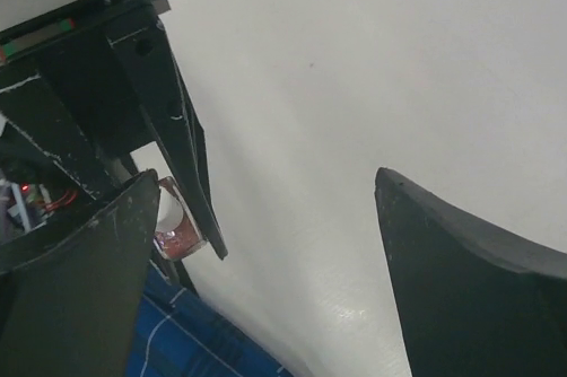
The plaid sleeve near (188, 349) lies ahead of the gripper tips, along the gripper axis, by 2 centimeters.
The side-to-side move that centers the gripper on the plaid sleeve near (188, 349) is 8 centimeters to the left.
